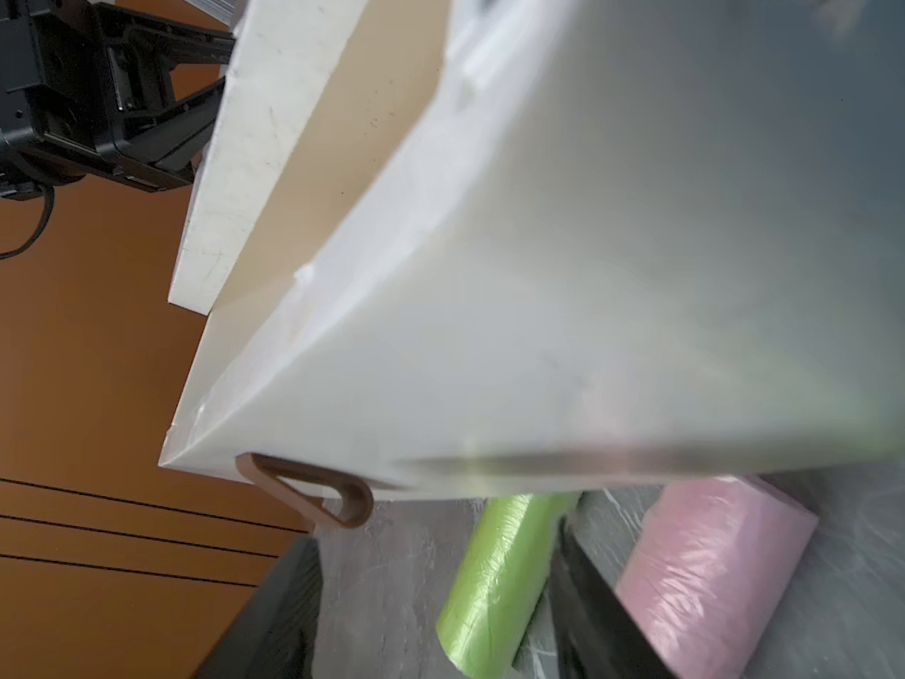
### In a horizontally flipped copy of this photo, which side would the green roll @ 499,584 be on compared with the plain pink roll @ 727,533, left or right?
right

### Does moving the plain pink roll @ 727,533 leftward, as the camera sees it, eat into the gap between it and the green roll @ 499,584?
yes

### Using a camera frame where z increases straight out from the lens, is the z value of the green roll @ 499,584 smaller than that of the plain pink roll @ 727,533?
no

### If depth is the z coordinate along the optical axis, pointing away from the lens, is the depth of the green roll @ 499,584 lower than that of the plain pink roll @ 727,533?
no

